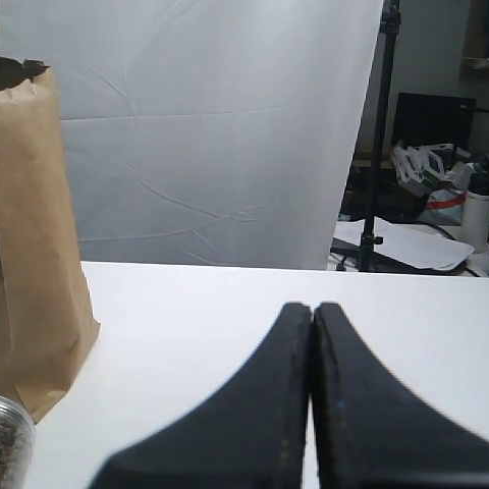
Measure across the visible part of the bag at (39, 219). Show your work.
Physical span ≈ 27.6 cm
Opposite edges: (39, 62), (39, 420)
Span in pixels = 420 − 62 = 358 px
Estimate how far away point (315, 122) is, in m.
0.984
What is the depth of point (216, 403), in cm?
7.2
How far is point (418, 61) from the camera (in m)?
3.311
